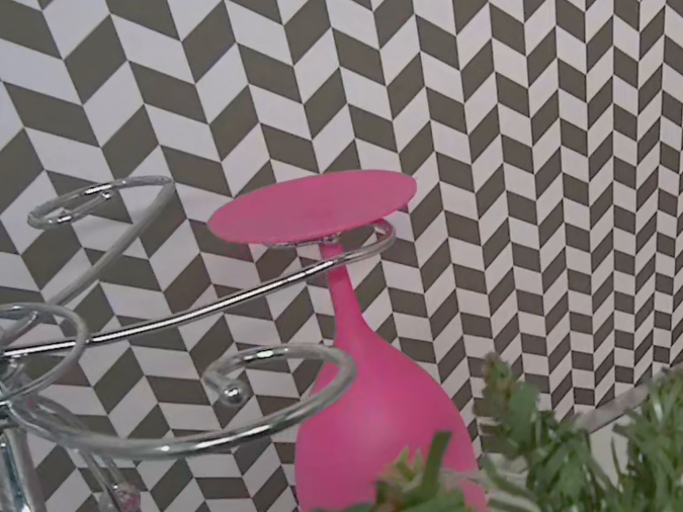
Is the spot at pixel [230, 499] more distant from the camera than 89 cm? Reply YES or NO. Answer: NO
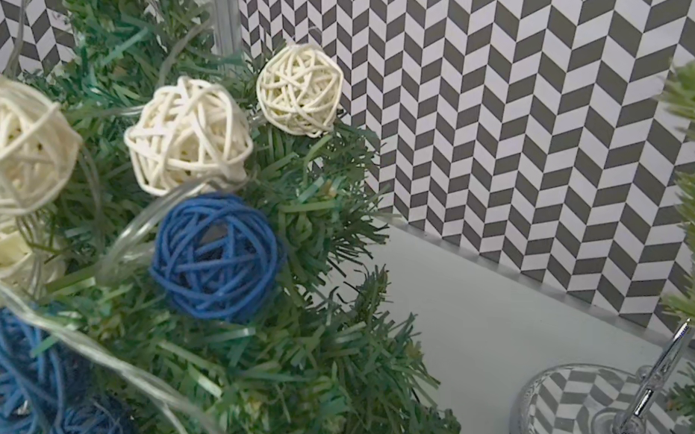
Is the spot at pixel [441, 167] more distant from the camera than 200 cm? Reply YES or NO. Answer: NO
